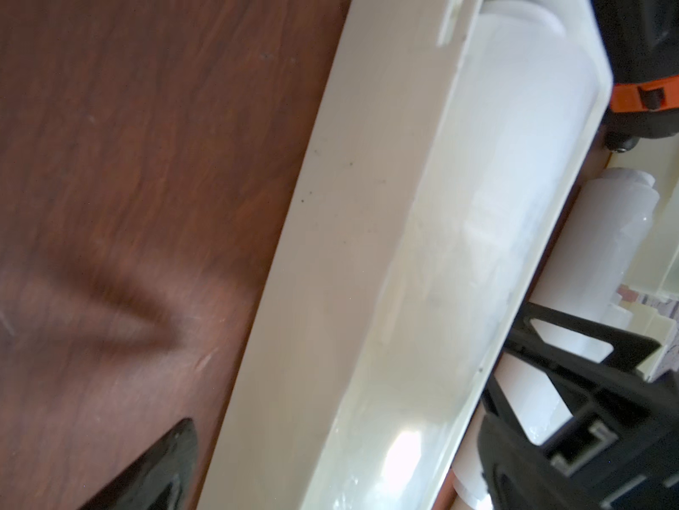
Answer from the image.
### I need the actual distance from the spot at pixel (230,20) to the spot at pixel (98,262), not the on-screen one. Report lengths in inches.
about 3 inches

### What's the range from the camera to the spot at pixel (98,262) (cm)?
about 9 centimeters

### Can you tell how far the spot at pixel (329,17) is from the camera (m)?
about 0.11 meters

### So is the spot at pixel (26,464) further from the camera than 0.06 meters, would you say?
yep

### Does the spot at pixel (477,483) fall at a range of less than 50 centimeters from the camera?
yep

